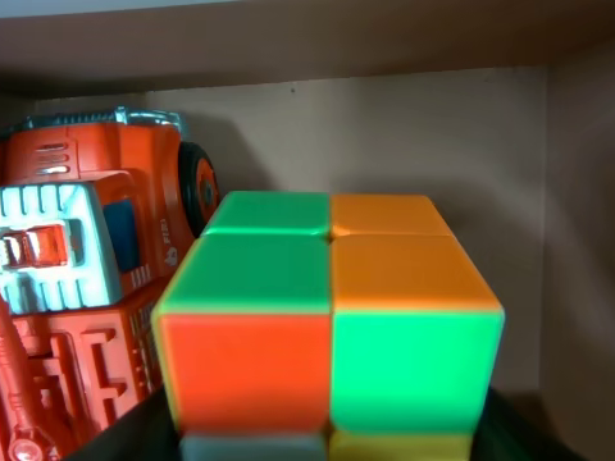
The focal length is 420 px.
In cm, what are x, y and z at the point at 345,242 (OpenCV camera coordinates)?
(0.7, 0.2, 7.5)

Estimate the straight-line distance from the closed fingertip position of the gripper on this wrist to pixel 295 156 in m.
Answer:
0.083

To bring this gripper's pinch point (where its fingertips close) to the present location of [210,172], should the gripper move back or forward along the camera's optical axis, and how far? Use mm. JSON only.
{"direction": "forward", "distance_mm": 44}

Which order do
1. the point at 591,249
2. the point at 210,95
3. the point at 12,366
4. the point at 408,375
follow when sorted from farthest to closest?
the point at 210,95 > the point at 591,249 > the point at 12,366 > the point at 408,375

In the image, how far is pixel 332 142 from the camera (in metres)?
0.150

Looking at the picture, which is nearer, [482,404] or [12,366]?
[482,404]

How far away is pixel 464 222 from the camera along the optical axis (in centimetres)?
15.4

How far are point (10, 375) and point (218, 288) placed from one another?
6.0 cm

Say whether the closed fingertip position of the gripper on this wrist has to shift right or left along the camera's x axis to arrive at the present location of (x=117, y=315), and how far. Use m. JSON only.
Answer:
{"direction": "left", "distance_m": 0.046}

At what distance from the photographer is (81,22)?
7.5cm

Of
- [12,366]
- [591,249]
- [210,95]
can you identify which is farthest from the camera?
[210,95]

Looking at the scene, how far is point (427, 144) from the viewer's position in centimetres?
14.9

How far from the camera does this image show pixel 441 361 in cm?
6.0

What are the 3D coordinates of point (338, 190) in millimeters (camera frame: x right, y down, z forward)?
(12, -15, 153)

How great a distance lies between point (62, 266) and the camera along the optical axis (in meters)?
0.088

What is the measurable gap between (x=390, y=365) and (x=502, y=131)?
119 mm

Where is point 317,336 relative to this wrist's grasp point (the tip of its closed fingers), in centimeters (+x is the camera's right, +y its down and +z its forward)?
(-0.3, -1.9, -3.7)

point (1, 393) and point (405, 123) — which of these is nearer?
point (1, 393)

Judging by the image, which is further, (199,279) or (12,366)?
(12,366)

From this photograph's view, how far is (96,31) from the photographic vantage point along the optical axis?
0.265 ft

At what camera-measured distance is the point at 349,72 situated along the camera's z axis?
13.6 cm

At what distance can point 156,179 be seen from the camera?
0.110m

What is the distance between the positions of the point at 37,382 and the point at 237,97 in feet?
0.339

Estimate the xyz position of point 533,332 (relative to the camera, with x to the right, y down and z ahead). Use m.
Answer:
(0.090, 0.041, 0.160)

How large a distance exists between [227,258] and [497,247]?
12.1cm

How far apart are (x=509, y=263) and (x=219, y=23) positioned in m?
0.132

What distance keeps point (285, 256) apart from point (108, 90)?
102mm
